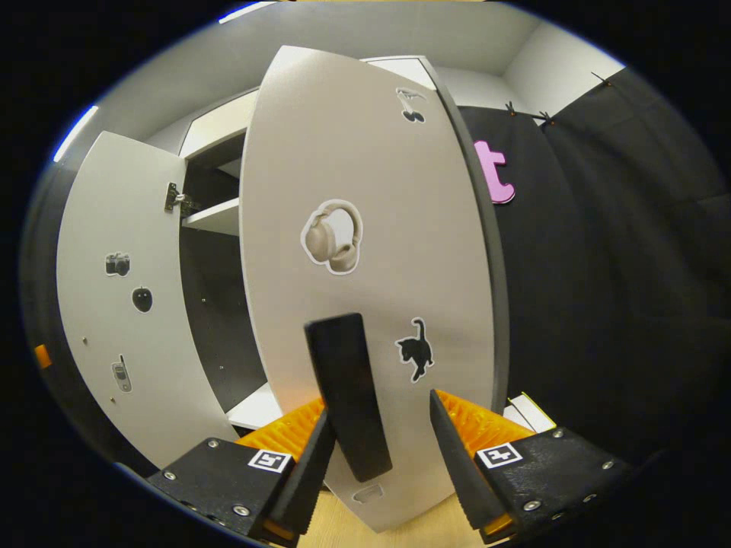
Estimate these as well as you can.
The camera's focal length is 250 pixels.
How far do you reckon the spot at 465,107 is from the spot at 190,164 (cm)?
111.7 cm

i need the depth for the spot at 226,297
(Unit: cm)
50.6 cm

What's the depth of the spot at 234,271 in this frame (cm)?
55.1 cm

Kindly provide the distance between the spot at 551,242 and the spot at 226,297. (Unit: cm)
104.3 cm

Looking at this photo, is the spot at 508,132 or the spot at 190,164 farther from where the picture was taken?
the spot at 508,132

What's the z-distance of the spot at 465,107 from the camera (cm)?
80.2 cm

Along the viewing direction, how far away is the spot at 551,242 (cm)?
69.3 cm

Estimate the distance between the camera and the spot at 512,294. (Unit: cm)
71.6 cm

